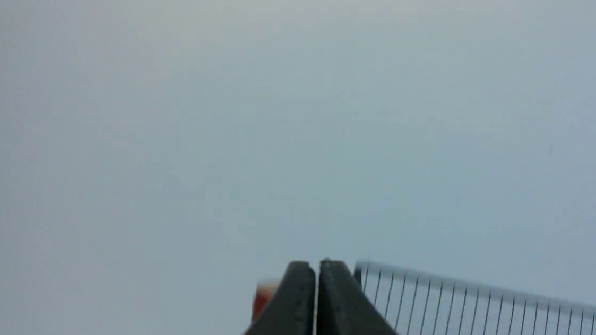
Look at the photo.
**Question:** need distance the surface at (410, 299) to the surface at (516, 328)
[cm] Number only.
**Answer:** 14.9

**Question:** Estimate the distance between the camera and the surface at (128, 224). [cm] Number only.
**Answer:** 58.0

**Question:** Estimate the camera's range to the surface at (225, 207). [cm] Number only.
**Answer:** 58.7

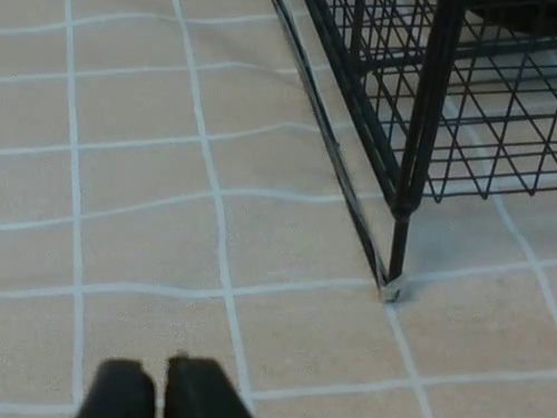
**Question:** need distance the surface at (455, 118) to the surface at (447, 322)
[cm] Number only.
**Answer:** 9.6

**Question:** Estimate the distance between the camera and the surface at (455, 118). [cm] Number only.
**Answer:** 38.2

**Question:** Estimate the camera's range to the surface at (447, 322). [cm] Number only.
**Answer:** 31.4

